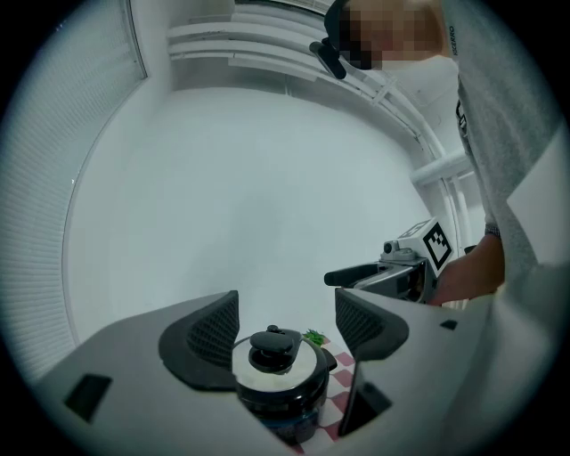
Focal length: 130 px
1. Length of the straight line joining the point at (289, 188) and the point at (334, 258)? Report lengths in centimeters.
My estimate is 48.1 centimeters.
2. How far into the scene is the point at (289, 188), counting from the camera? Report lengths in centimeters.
Approximately 75.9 centimeters.
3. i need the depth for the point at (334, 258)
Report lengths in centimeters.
Around 73.7 centimeters.
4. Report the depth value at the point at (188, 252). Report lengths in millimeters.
The camera is 544 millimeters from the point at (188, 252).
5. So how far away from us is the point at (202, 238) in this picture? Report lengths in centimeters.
57.7 centimeters.
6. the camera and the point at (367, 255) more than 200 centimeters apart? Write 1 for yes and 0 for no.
0
